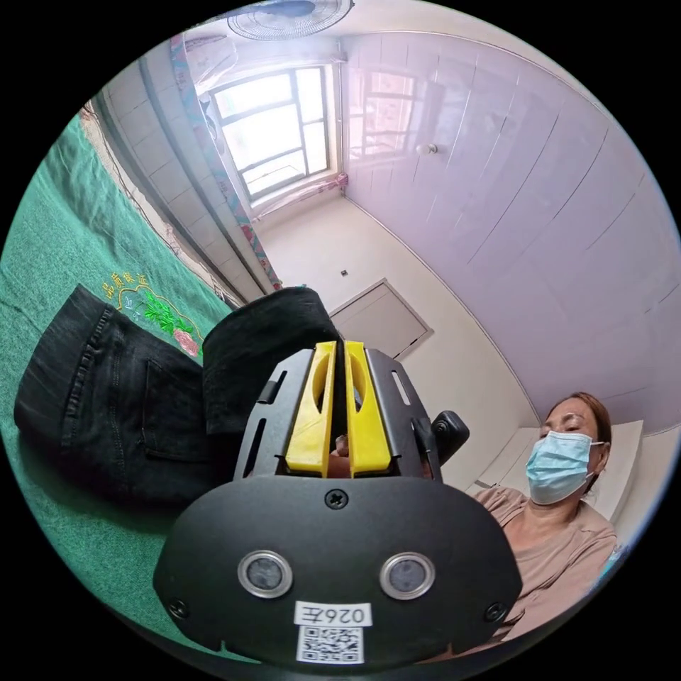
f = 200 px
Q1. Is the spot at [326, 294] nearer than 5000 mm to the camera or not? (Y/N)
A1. Y

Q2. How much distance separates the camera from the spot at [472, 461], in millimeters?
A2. approx. 2293 mm

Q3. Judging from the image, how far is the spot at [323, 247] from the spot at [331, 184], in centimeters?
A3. approx. 150.8 cm

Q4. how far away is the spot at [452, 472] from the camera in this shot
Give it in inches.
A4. approx. 88.6 in

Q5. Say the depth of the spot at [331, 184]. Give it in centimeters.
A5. approx. 326.4 cm

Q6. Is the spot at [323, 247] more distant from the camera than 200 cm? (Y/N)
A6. Y

